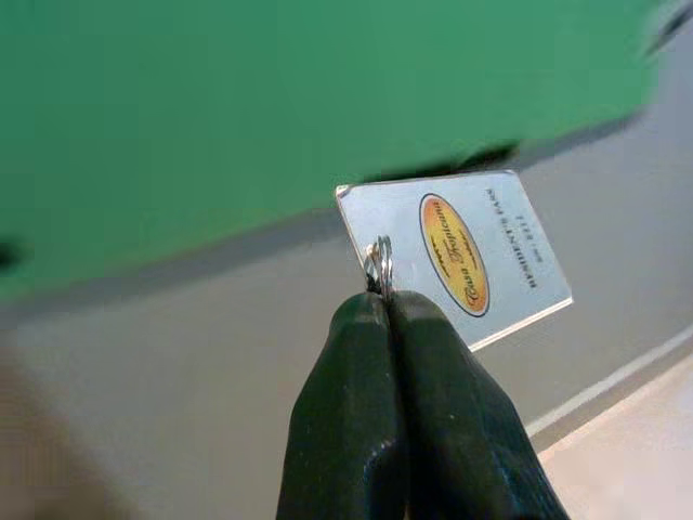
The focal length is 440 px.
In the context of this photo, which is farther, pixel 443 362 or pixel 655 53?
pixel 655 53

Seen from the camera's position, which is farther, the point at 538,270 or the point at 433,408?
the point at 538,270

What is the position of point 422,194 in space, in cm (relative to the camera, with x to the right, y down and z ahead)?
(2.3, -2.2, 14.5)

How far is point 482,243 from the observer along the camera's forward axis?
0.152 meters

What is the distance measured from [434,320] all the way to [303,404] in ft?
0.091

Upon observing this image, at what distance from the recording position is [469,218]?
0.153 meters

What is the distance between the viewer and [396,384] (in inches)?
2.62

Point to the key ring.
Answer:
(377,264)

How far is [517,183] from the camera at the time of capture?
177 mm

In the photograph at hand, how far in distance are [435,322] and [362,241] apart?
48mm

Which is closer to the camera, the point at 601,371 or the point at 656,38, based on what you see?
the point at 656,38

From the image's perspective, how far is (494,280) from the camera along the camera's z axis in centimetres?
15.0

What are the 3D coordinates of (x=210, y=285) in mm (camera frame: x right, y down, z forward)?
(-108, 18, 334)

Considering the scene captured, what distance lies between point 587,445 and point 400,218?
2.979 ft

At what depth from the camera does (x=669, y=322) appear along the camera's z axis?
86.6 centimetres

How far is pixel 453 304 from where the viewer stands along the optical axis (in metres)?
0.137

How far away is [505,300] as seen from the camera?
14.9cm

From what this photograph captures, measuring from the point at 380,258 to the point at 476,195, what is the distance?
6.0 cm
